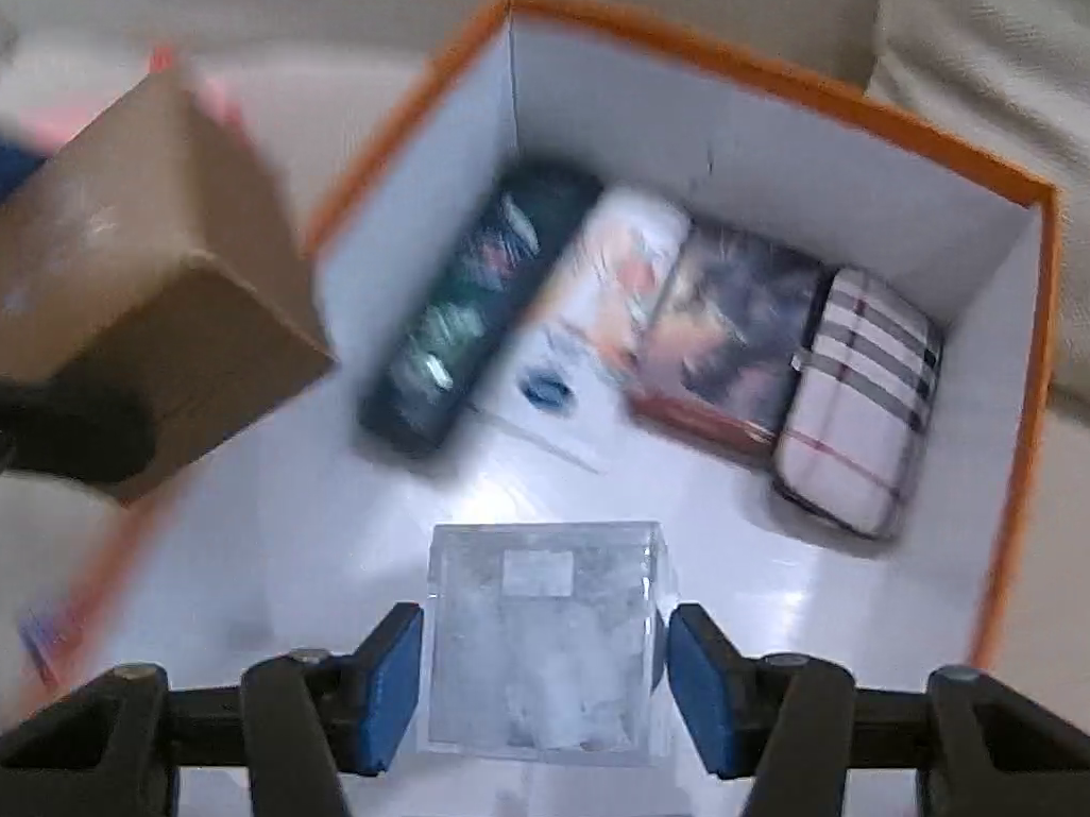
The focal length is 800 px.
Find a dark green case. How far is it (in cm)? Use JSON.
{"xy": [479, 312], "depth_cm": 31.1}
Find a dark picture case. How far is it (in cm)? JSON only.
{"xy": [724, 344], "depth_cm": 30.9}
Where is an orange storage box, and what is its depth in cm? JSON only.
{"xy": [1016, 397], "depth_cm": 21.9}
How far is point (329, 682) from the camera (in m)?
0.093
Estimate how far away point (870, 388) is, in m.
0.300
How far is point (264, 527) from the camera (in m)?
0.252
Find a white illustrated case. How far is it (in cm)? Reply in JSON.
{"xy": [617, 281], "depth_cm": 32.1}
